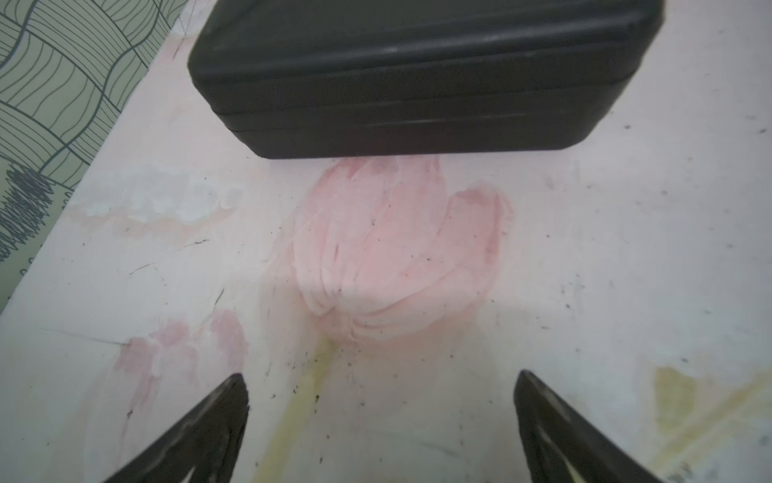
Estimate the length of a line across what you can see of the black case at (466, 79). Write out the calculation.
Physical size ≈ 17.5 cm
Opposite edges: (192, 79), (629, 79)
Apparent size = 629 - 192 = 437 px
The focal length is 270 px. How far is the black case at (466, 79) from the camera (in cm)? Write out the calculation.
Distance from the camera = focal length × physical size / apparent size = 270 × 17.5 / 437 = 10.8 cm
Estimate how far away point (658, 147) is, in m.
0.128
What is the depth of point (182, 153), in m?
0.195
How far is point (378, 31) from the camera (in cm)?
10.0
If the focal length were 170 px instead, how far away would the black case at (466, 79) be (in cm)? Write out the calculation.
Distance from the camera = focal length × physical size / apparent size = 170 × 17.5 / 437 = 6.8 cm
